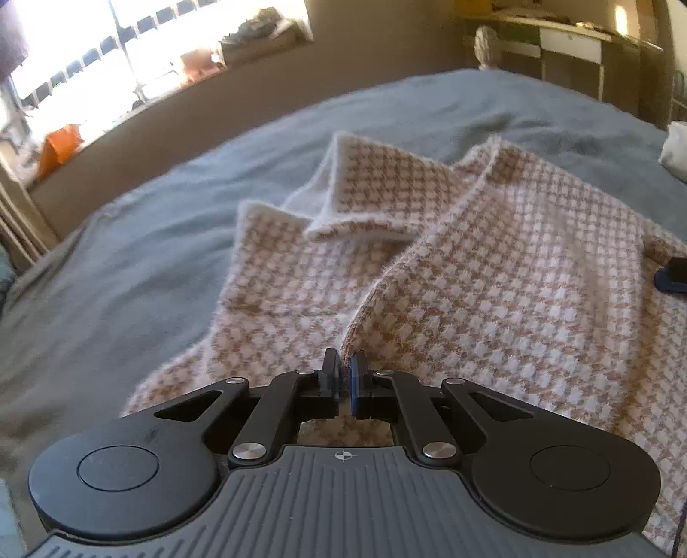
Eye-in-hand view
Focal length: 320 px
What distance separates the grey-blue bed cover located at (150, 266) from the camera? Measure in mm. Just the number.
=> 325
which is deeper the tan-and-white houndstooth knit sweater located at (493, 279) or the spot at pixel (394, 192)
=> spot at pixel (394, 192)
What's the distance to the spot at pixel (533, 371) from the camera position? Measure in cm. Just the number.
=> 14.7
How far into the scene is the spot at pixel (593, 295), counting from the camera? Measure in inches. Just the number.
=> 6.4
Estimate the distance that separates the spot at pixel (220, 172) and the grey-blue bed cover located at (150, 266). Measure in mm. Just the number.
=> 221
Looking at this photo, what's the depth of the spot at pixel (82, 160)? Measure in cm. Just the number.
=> 92.8
